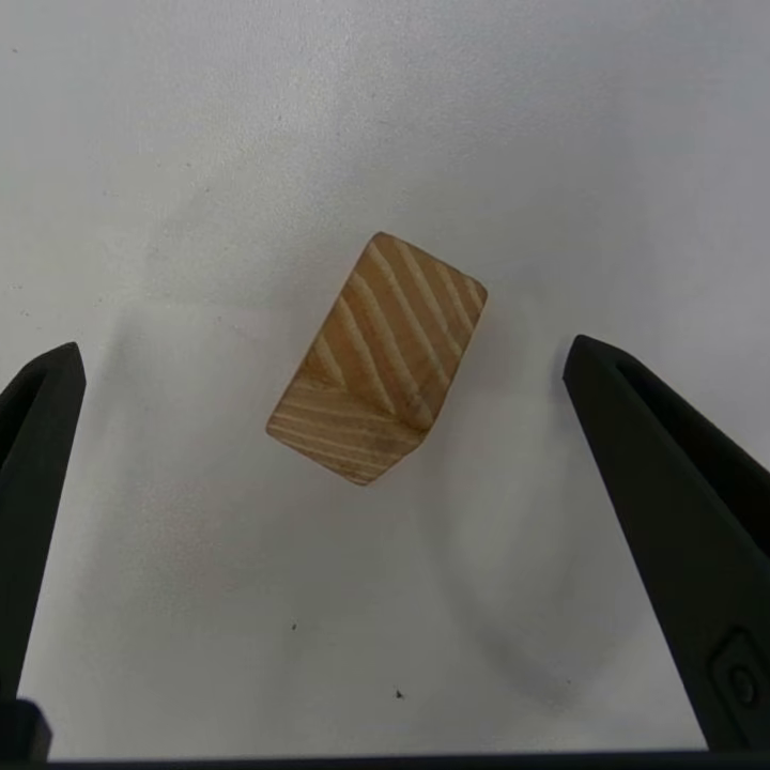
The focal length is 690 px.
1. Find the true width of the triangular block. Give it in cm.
about 2.5 cm
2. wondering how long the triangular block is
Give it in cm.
about 4.7 cm
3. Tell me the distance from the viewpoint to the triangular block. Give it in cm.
about 12.0 cm
